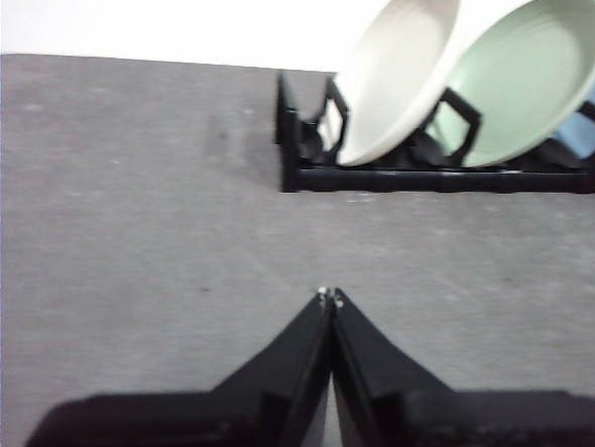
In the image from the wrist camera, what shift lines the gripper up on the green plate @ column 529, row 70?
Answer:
About 20.5 cm to the right and 4.2 cm up.
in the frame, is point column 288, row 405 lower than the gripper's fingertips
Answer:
Yes.
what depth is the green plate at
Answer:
The depth is 47.4 cm.
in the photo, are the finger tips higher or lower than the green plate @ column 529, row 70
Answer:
The finger tips are lower in the photo.
